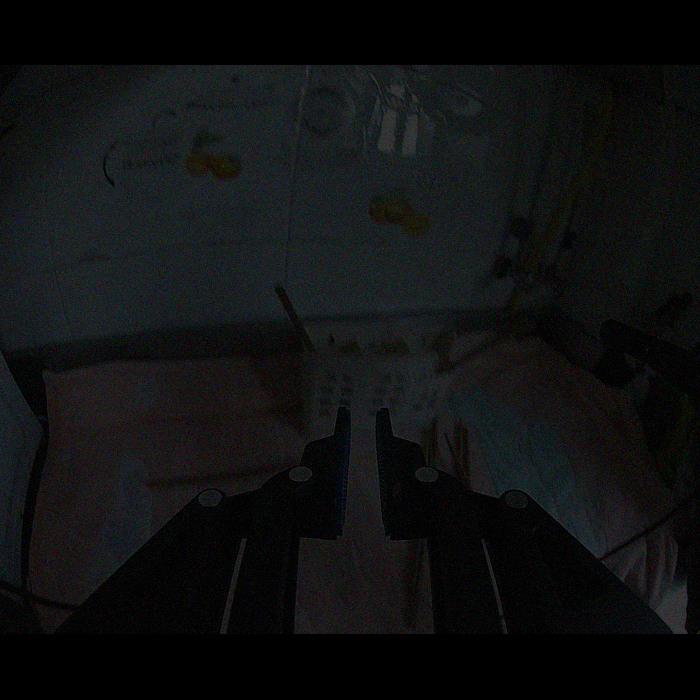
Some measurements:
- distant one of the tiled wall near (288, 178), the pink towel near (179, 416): the pink towel
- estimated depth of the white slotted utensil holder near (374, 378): 13 inches
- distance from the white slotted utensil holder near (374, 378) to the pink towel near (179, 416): 11 inches
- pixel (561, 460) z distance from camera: 14 inches
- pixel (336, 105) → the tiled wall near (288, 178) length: 4 inches
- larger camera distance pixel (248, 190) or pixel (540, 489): pixel (540, 489)
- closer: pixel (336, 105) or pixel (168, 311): pixel (336, 105)
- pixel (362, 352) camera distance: 13 inches
